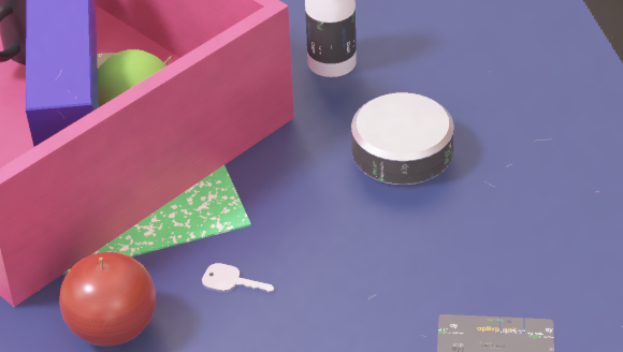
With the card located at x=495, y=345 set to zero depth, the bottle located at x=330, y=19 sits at 0.19 metres.
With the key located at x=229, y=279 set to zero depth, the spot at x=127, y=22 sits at 0.24 metres.
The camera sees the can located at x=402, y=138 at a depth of 1.27 metres.
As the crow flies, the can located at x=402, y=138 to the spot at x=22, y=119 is 0.33 metres.
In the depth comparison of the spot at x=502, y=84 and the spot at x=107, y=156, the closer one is the spot at x=107, y=156.
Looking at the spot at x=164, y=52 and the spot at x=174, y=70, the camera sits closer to the spot at x=174, y=70.
